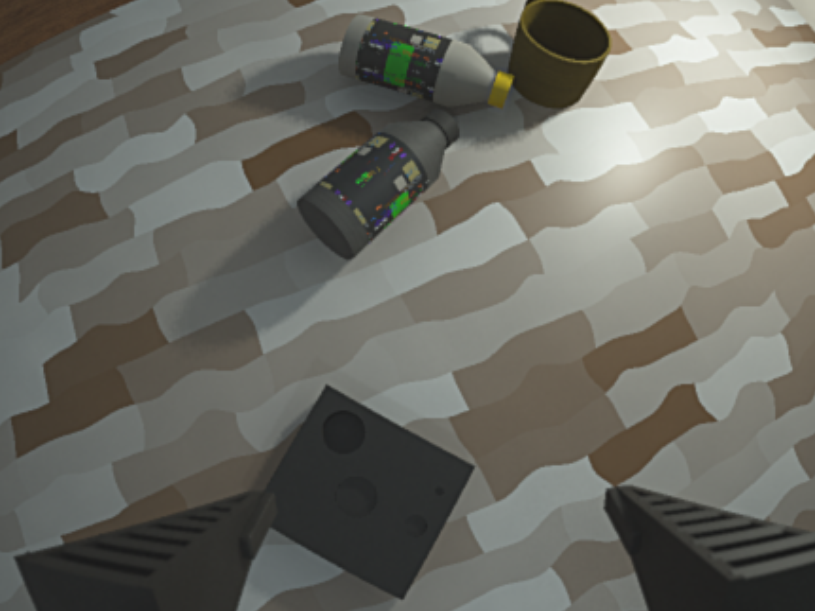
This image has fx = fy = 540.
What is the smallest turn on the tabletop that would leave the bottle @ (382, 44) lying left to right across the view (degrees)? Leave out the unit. 19
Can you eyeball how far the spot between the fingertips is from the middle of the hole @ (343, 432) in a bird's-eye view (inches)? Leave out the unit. 2
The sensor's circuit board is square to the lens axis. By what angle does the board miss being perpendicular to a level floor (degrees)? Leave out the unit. 71
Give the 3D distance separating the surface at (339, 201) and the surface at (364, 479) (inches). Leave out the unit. 7
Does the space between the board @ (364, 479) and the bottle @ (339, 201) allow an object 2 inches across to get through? yes
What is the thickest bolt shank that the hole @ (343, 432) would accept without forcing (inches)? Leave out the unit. 1
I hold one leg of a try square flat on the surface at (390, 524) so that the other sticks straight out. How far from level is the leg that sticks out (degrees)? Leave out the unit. 90
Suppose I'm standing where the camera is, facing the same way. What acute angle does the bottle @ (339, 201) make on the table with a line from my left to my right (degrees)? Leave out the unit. 48
